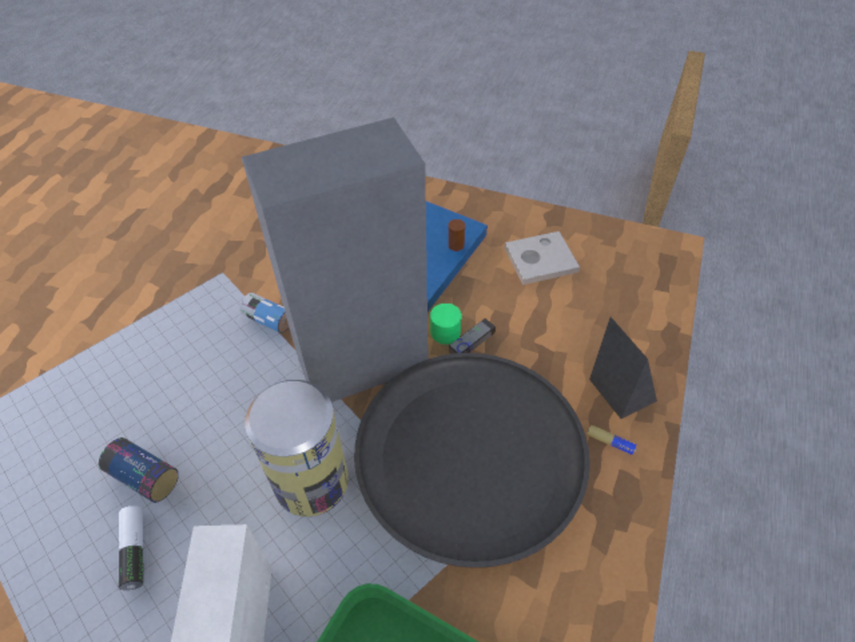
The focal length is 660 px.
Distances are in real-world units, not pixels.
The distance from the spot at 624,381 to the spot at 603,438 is 56 millimeters.
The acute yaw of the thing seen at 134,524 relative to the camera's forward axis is 15 degrees.
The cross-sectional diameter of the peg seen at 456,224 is 19 millimeters.
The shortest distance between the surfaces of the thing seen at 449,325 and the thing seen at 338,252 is 19 millimeters.
